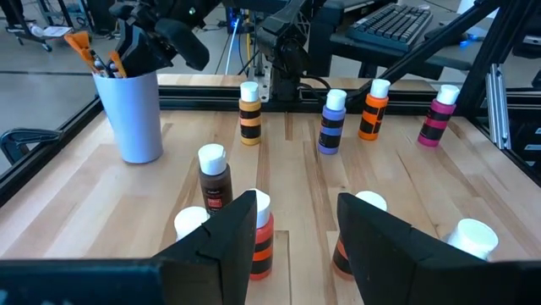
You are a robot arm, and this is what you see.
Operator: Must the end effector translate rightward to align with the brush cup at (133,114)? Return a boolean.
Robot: false
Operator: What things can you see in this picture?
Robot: Paint bottles, a brush cup, a keyboard, a wooden tabletop and robot arms
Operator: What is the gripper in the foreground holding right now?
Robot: Nothing, it looks empty
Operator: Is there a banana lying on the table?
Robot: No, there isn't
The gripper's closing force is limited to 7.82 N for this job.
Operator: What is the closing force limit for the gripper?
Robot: The gripper's closing force is limited to 7.82 N.
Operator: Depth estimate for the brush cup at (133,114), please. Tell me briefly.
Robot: Estimated at 35.6 cm.
